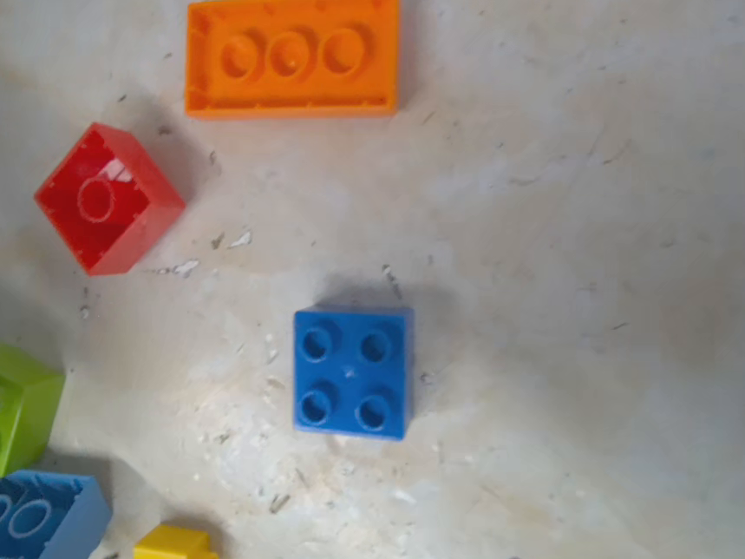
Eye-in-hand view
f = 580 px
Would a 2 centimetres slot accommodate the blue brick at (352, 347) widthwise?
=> nope
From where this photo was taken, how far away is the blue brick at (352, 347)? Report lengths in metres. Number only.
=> 0.158
